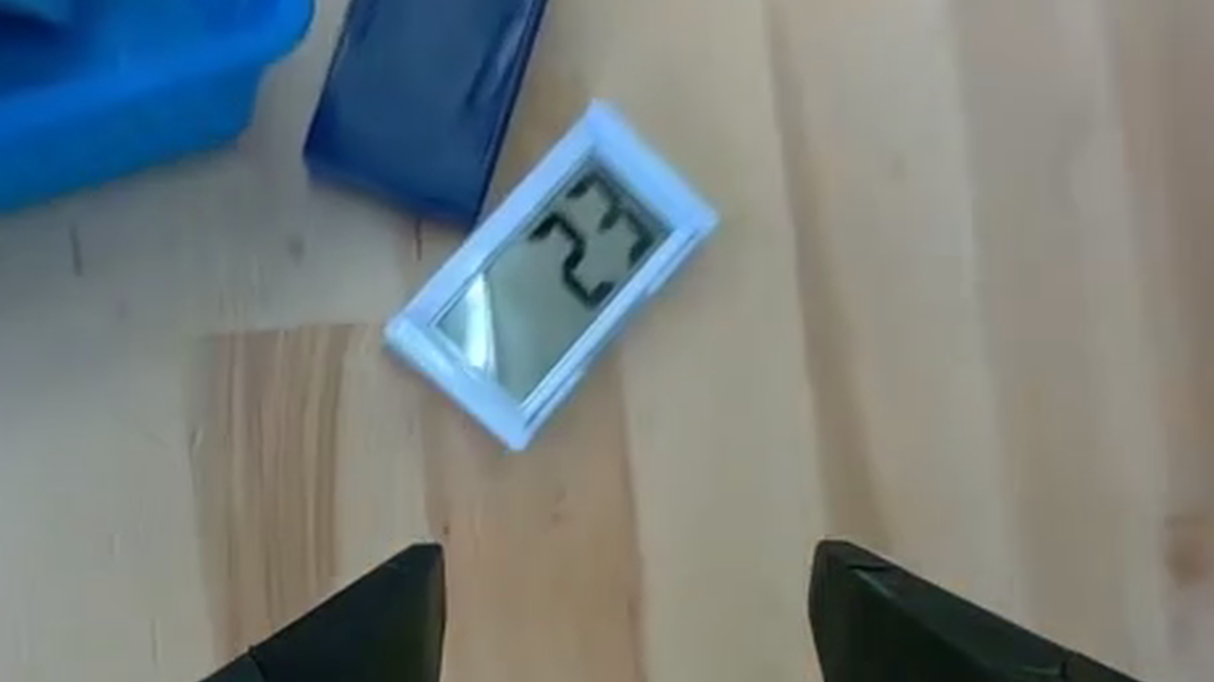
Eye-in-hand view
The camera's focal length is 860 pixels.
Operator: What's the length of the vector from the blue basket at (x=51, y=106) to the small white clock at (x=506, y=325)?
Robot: 8.2 centimeters.
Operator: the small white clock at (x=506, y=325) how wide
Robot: 3.3 centimeters.
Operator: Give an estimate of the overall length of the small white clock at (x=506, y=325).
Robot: 6.2 centimeters.
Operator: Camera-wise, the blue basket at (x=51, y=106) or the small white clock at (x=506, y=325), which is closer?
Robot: The blue basket.
